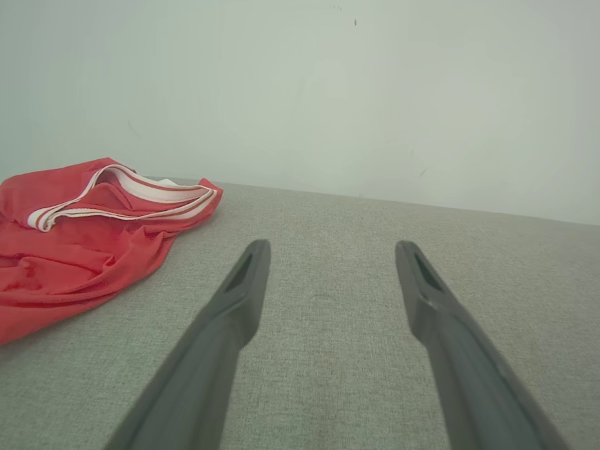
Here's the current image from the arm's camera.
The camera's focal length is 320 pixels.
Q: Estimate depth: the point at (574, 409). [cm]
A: Roughly 19.0 cm.
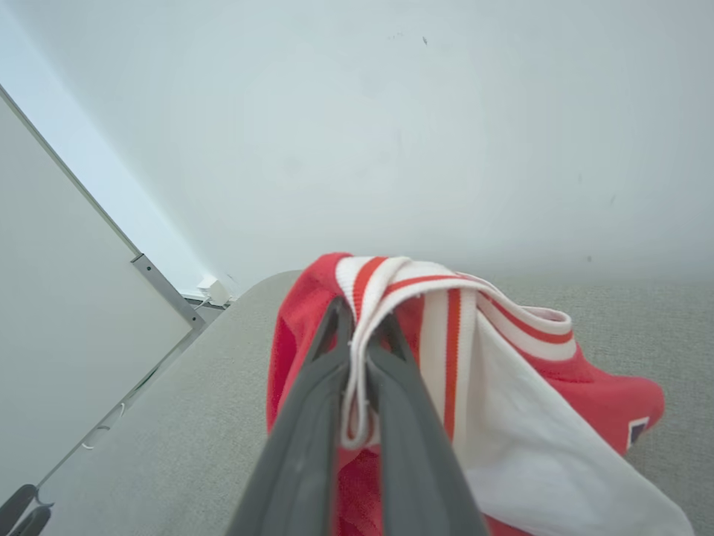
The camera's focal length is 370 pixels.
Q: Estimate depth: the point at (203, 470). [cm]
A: Roughly 35.9 cm.
